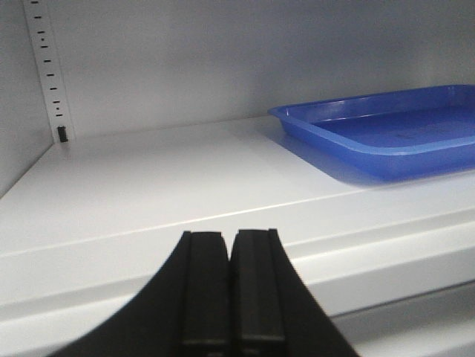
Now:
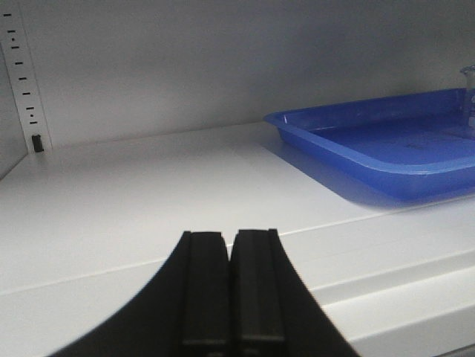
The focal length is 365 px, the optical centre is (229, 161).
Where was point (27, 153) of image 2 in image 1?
[53, 143]
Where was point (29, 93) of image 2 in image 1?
[55, 88]
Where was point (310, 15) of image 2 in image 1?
[313, 16]
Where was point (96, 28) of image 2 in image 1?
[116, 29]
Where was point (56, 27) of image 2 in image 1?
[80, 29]
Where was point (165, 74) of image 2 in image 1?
[177, 71]
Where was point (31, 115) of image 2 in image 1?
[57, 108]
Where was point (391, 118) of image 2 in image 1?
[386, 112]
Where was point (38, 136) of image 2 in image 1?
[63, 127]
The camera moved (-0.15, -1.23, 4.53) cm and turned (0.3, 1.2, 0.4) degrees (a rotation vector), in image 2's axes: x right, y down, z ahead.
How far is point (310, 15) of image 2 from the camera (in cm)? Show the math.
Match in image 1: (313, 16)
Lens distortion: small
Corrected for the turn = (313, 16) rotated by (-0.3, -1.2, -0.4) degrees = (304, 18)
Disparity in x = 304 - 310 = -6 px, too small to triangulate
Depth by eye ≈ 57.1 cm
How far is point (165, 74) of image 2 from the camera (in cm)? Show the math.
Match in image 1: (177, 71)
Lens distortion: small
Corrected for the turn = (177, 71) rotated by (-0.3, -1.2, -0.4) degrees = (169, 73)
Disparity in x = 169 - 165 = 4 px, too small to triangulate
Depth by eye ≈ 53.7 cm
